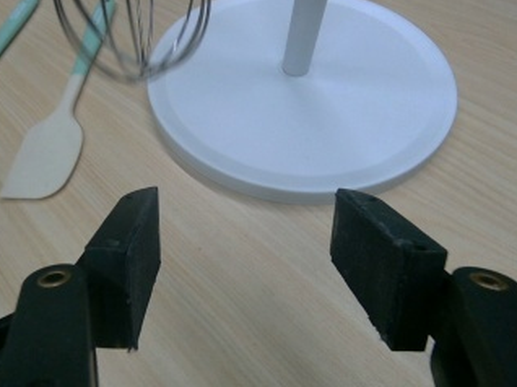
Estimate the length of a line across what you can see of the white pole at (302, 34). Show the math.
Physical size ≈ 1.6 cm
Opposite edges: (290, 31), (315, 38)
Size in pixels = √((315 - 290)² + (38 - 31)²) = 26 px
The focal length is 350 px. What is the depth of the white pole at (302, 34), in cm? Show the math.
Depth = focal length × physical size / size in pixels = 350 × 1.6 / 26 = 21.5 cm
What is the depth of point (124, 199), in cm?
9.3
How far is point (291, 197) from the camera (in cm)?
19.7
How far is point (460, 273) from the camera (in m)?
0.068
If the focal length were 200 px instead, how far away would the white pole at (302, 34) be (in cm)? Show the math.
Depth = focal length × physical size / size in pixels = 200 × 1.6 / 26 = 12.3 cm
